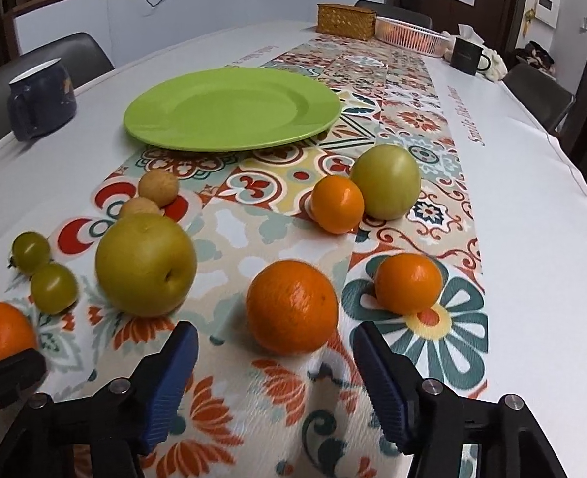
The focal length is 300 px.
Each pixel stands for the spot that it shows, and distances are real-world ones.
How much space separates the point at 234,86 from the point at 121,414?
363 millimetres

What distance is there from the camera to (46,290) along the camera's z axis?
4.58 inches

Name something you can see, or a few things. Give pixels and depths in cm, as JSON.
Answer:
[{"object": "black mug", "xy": [468, 55], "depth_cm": 63.7}, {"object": "pink basket", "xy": [412, 34], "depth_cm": 70.5}, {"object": "green apple", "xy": [386, 181], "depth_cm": 17.7}, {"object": "wicker box", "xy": [344, 21], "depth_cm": 71.5}]

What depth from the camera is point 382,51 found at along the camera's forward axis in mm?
653

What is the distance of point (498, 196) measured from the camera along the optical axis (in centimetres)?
24.4

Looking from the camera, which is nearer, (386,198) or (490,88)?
(386,198)

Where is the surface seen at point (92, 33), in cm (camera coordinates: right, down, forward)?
(-70.5, -75.0, 72.2)

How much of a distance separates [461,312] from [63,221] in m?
0.274

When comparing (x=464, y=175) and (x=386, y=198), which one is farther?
(x=464, y=175)

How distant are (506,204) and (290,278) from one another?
0.241 metres

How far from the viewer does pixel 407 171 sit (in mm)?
177

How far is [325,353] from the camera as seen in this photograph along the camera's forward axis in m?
0.135

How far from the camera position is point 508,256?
19.0cm

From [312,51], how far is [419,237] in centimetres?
53.2

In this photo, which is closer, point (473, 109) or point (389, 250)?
point (389, 250)

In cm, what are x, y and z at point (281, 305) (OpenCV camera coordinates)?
(-0.4, 2.5, 11.4)

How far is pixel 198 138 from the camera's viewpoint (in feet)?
0.771

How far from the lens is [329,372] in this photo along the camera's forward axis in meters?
0.129
